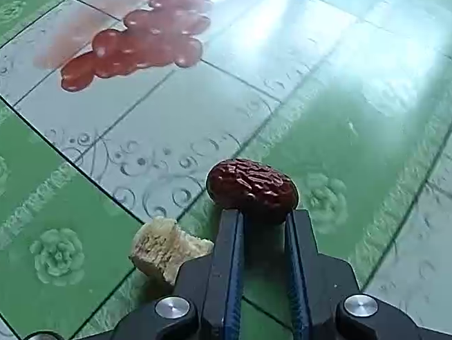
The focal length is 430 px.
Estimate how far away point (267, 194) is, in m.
0.124
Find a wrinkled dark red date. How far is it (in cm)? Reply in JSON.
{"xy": [246, 185], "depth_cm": 12.6}
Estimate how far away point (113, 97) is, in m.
0.171
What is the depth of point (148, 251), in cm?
11.1
